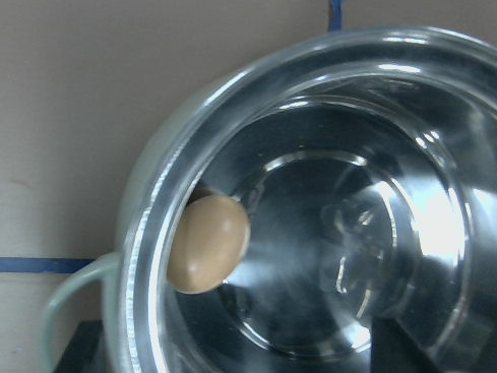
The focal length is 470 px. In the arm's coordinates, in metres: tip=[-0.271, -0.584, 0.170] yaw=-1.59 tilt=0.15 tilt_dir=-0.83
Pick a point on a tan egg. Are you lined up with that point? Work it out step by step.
Tan egg: pixel (211, 234)
Going straight down, the gripper lands at: (204, 273)
Error right in the image ≈ 0.005 m
Error up in the image ≈ 0.020 m
Image right, in the arm's axes = (cos(yaw), sin(yaw)) = (cos(-1.59), sin(-1.59)) = (-0.019, -1.000)
Image up, in the arm's axes = (-sin(yaw), cos(yaw)) = (1.000, -0.019)
Move = error right × image right + error up × image up = 0.005 × (-0.019, -1.000) + 0.020 × (1.000, -0.019) = (0.020, -0.005) m
Goal = tip + move = (-0.271, -0.584) + (0.020, -0.005) = (-0.251, -0.589) m
Distance to move = √(0.020² + (-0.005)²) = 0.021 m
Lined up (within 0.02 m)? 0.021 ≥ 0.02, so no
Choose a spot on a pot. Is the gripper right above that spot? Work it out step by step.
Pot: pixel (365, 145)
Going straight down, the gripper lands at: (204, 273)
Error right in the image ≈ 0.105 m
Error up in the image ≈ 0.067 m
Image right, in the arm's axes = (cos(yaw), sin(yaw)) = (cos(-1.59), sin(-1.59)) = (-0.019, -1.000)
Image up, in the arm's axes = (-sin(yaw), cos(yaw)) = (1.000, -0.019)
Move = error right × image right + error up × image up = 0.105 × (-0.019, -1.000) + 0.067 × (1.000, -0.019) = (0.065, -0.106) m
Goal = tip + move = (-0.271, -0.584) + (0.065, -0.106) = (-0.206, -0.690) m
Distance to move = √(0.065² + (-0.106)²) = 0.124 m
Lined up (within 0.02 m)? 0.124 ≥ 0.02, so no
